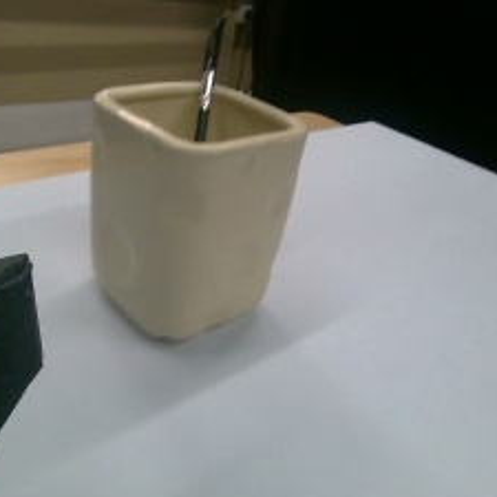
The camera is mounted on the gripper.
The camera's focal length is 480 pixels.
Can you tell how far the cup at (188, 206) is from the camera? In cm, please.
19.6
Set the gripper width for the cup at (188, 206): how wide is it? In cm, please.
9.8
